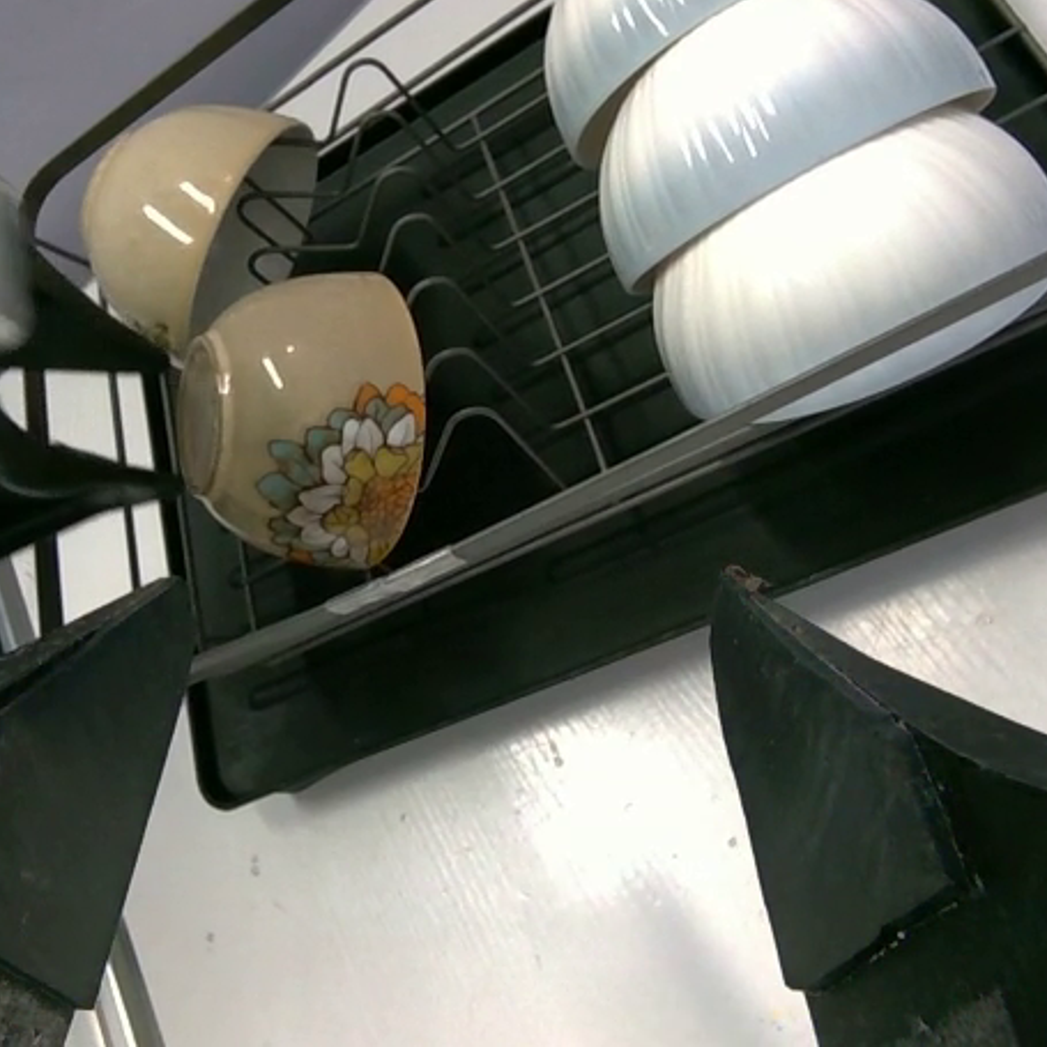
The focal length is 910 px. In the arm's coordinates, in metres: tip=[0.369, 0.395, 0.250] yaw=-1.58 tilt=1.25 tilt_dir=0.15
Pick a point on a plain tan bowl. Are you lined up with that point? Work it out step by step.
Plain tan bowl: pixel (173, 196)
Spot straight below the gripper: (740, 720)
Offset right in the image: about -0.158 m
Offset up in the image: about 0.184 m
Image right, in the arm's axes = (cos(yaw), sin(yaw)) = (cos(-1.58), sin(-1.58)) = (-0.009, -1.000)
Image up, in the arm's axes = (-sin(yaw), cos(yaw)) = (1.000, -0.009)
Move = offset right * image right + offset up * image up = -0.158 * (-0.009, -1.000) + 0.184 * (1.000, -0.009) = (0.185, 0.156) m
New position = tip + move = (0.369, 0.395) + (0.185, 0.156) = (0.554, 0.551) m
Distance to move = sqrt(0.185^2 + 0.156^2) = 0.242 m
Lined up (within 0.02 m)? 0.242 >= 0.02, so no
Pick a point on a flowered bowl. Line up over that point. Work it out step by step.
Flowered bowl: pixel (300, 440)
Spot straight below the gripper: (740, 720)
Offset right in the image: about -0.103 m
Offset up in the image: about 0.081 m
Image right, in the arm's axes = (cos(yaw), sin(yaw)) = (cos(-1.58), sin(-1.58)) = (-0.009, -1.000)
Image up, in the arm's axes = (-sin(yaw), cos(yaw)) = (1.000, -0.009)
Move = offset right * image right + offset up * image up = -0.103 * (-0.009, -1.000) + 0.081 * (1.000, -0.009) = (0.082, 0.102) m
New position = tip + move = (0.369, 0.395) + (0.082, 0.102) = (0.451, 0.497) m
Distance to move = sqrt(0.082^2 + 0.102^2) = 0.131 m
Lined up to begin with (within 0.02 m)? 0.131 >= 0.02, so no
